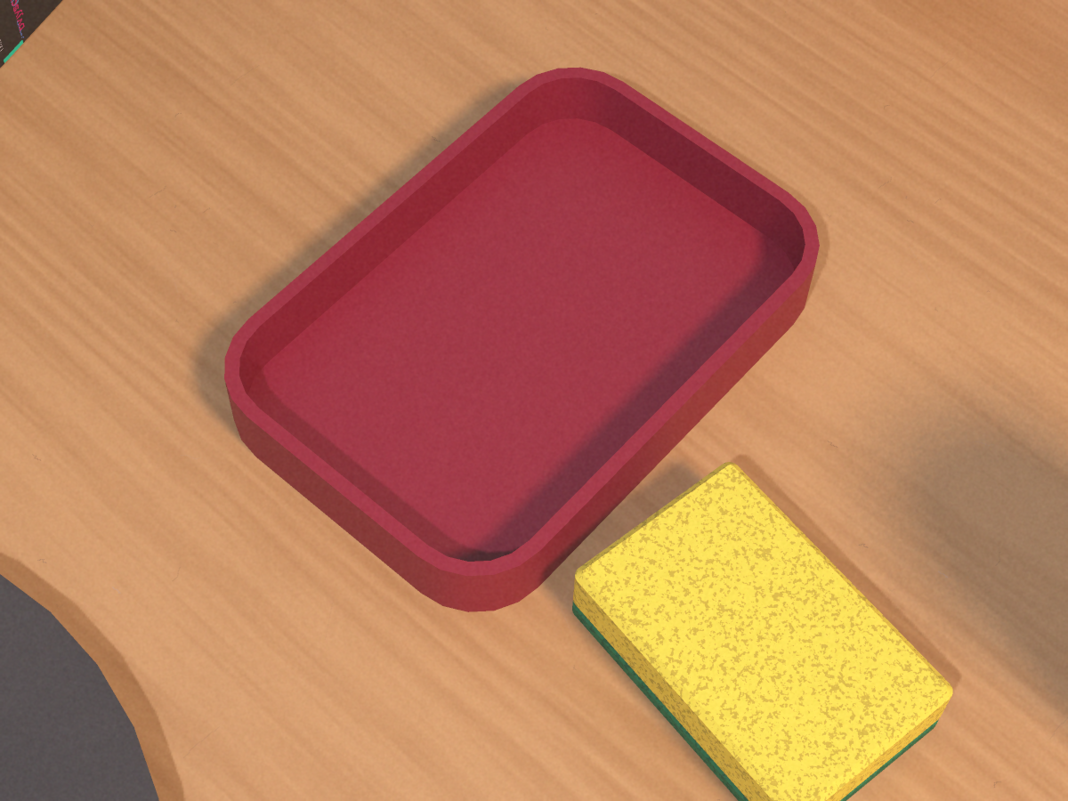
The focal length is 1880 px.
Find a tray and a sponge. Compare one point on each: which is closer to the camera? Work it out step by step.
Tray: pixel (521, 335), depth ≈ 57.8 cm
Sponge: pixel (757, 646), depth ≈ 50.1 cm
Compare the depths: 50.1 < 57.8
Answer: sponge
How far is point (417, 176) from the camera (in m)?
0.583
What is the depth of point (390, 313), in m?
0.581
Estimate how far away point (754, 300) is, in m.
0.586
